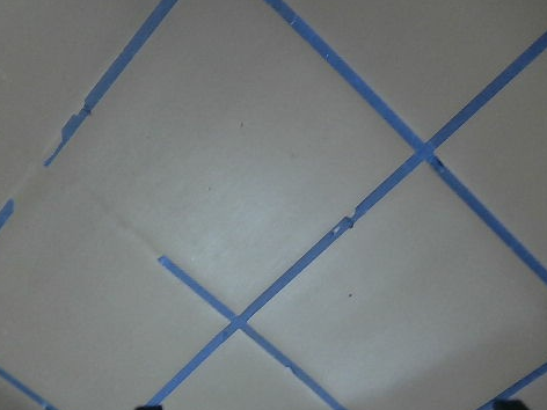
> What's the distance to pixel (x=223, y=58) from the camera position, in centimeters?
45.3 cm
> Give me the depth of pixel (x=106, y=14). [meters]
0.451 m
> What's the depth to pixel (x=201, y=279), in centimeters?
52.6 cm
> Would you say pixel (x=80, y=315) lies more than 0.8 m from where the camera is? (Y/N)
N
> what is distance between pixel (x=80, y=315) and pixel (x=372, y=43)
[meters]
0.388 m
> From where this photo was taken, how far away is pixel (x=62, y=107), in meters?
0.481 m
